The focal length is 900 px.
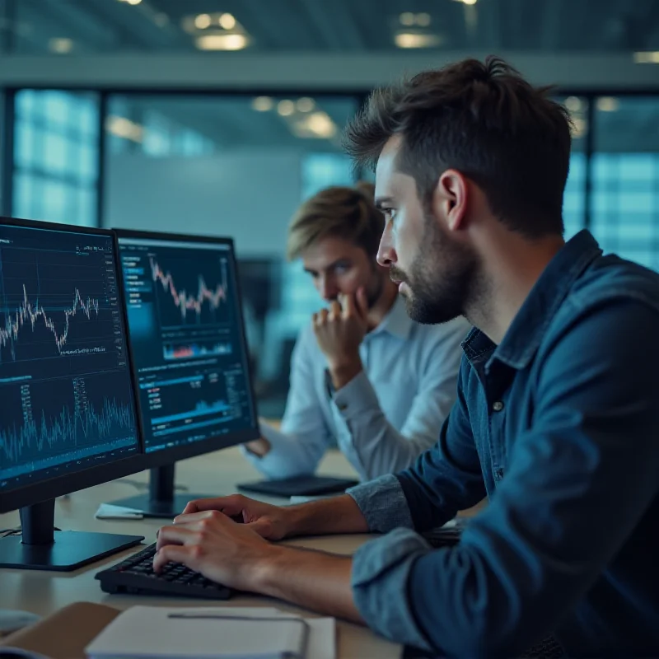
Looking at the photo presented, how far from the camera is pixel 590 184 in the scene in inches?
204

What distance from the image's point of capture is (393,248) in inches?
49.0

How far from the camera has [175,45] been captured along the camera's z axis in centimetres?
529

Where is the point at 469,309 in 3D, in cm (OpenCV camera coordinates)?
(19, -3, 119)

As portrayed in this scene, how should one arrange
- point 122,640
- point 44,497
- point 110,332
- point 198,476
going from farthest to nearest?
point 198,476 > point 110,332 > point 44,497 > point 122,640

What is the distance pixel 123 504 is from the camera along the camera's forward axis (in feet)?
5.42

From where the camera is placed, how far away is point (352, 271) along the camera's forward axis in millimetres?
2314

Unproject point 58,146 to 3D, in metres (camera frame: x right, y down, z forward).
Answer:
(-1.69, -1.14, 5.59)

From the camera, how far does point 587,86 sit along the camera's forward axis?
5109 mm

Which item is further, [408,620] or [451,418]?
[451,418]

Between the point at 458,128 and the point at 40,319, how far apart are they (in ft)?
1.99

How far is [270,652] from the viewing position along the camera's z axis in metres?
0.84

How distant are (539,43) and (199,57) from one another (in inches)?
77.3

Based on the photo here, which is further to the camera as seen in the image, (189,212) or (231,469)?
(189,212)

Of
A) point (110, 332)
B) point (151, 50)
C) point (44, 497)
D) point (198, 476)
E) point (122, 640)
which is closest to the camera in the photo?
point (122, 640)

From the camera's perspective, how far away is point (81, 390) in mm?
1271

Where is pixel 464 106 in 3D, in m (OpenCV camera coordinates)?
(0.17, -0.29, 1.15)

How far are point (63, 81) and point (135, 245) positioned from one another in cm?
430

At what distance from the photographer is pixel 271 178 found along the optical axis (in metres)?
5.34

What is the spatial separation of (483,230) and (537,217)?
0.07 metres

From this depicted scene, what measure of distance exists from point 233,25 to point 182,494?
393 centimetres

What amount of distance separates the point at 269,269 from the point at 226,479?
340 centimetres

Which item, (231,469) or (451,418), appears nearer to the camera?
(451,418)
